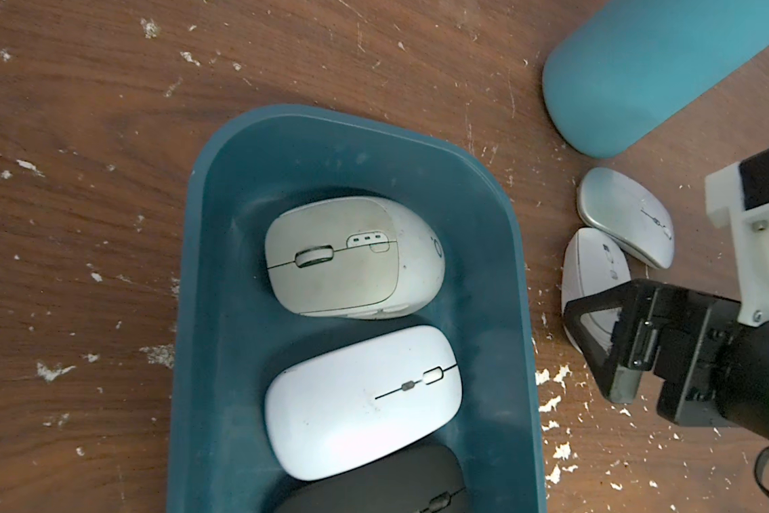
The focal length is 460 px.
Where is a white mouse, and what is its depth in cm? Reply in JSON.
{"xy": [365, 398], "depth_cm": 22.7}
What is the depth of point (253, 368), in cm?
23.1
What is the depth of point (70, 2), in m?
0.228
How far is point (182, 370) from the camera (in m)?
0.164
